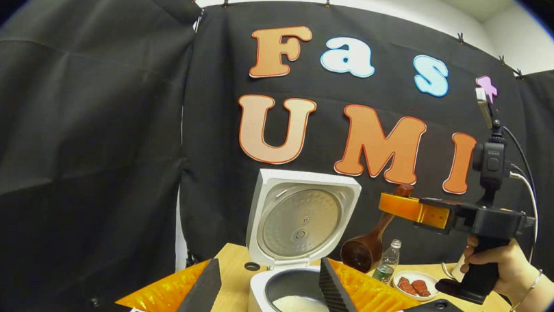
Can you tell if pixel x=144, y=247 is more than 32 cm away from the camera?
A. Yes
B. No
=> A
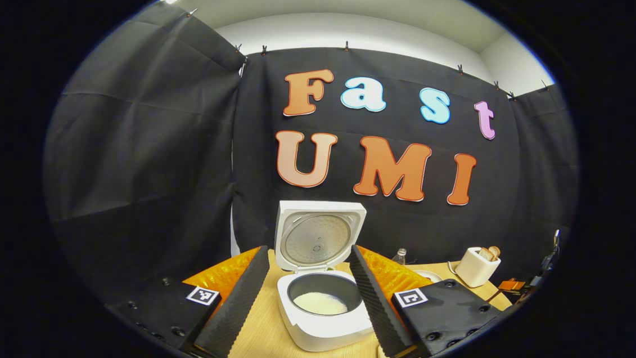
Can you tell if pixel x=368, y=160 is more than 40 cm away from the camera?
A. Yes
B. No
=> A
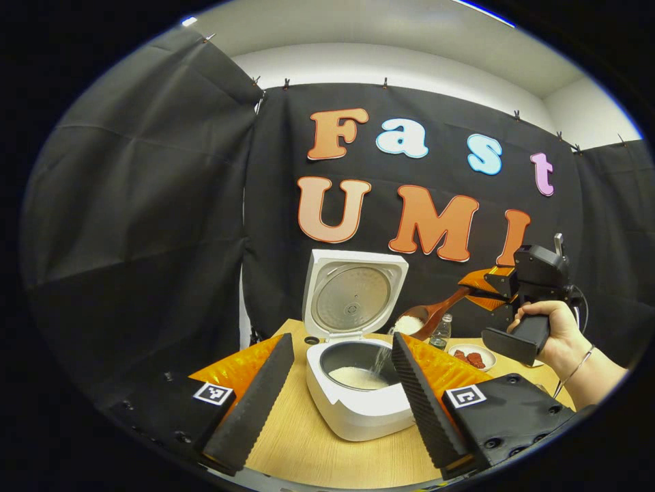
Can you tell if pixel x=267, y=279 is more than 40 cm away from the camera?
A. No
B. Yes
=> B
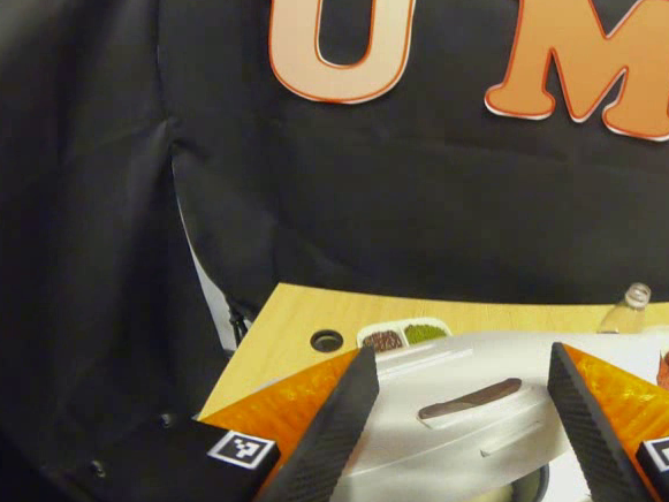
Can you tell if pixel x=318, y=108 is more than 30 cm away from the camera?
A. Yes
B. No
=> A
